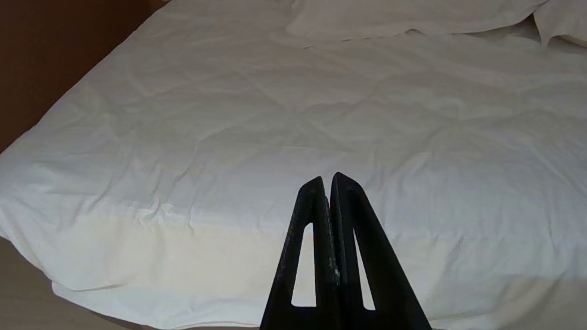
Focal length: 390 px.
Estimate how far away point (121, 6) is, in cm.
185.5
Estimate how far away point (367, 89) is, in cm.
78.7
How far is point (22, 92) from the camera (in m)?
1.518
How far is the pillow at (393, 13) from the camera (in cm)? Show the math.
Physical span ≈ 58.0 cm
Endpoints: (294, 13), (530, 13)
Span in the image = 530 - 294 = 236 px
Distance = focal length · physical span / span in the image = 390 · 58.0 / 236 = 95.8 cm
